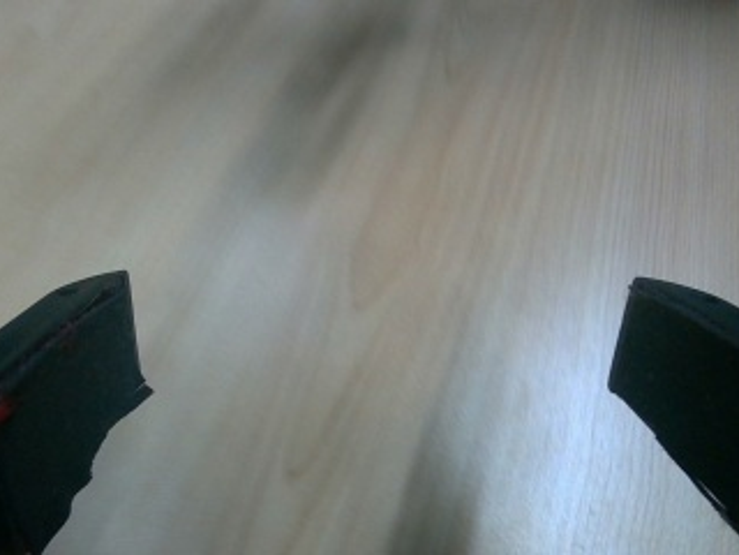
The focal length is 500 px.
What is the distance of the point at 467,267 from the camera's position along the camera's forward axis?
183mm

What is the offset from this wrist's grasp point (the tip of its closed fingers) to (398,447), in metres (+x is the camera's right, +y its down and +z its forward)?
(0.008, 0.043, 0.037)

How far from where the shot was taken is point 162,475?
0.14 meters

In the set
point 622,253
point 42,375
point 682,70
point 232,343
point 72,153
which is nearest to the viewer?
point 42,375

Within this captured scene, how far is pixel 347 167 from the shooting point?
20.6 cm

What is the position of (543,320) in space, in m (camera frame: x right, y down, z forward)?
(0.058, 0.014, 0.173)

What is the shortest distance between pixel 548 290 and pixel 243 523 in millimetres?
124

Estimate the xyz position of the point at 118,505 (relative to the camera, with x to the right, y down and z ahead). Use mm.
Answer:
(-73, 66, 139)

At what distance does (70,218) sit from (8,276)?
0.03 metres

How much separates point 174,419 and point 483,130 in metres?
0.17

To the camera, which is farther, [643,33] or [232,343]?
[643,33]

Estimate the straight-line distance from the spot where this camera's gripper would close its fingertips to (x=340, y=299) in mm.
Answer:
62

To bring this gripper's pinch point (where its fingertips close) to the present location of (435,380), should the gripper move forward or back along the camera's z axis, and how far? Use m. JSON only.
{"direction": "forward", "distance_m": 0.048}

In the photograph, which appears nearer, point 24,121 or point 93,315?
point 93,315

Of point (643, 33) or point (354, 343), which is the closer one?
point (354, 343)

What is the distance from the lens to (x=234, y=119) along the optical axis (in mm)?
220

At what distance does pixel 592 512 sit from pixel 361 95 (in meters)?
0.18

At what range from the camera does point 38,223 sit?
7.46 inches

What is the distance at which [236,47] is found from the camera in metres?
0.25

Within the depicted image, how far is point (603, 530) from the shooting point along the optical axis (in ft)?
0.47

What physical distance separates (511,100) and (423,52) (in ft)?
0.17

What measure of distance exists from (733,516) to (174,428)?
0.447ft

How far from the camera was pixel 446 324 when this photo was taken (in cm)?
17.2

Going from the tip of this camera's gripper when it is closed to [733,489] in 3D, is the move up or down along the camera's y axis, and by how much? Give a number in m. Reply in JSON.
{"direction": "down", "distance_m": 0.021}

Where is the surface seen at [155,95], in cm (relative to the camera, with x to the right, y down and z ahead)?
(-10.0, -8.5, 22.7)

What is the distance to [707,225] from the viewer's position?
19.5 cm

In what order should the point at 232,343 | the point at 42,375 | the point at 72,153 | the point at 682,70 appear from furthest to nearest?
1. the point at 682,70
2. the point at 72,153
3. the point at 232,343
4. the point at 42,375
